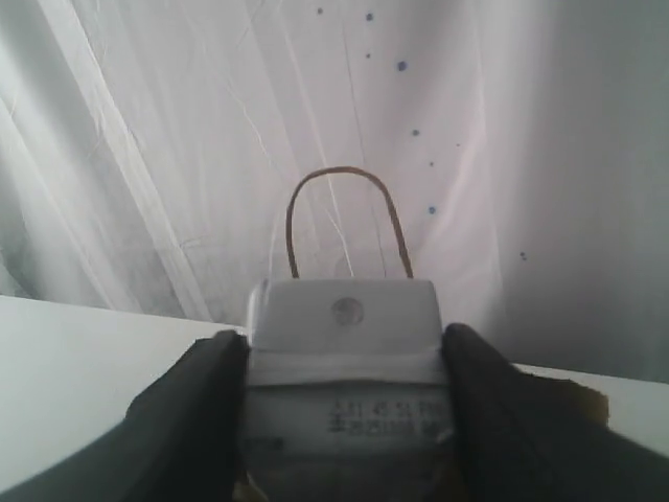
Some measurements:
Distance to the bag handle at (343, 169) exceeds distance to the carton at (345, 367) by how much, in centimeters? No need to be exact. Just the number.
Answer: 56
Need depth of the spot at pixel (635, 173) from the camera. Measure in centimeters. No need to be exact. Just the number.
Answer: 53
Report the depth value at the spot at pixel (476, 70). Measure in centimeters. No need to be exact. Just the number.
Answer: 53
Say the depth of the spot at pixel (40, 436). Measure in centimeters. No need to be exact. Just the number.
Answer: 63
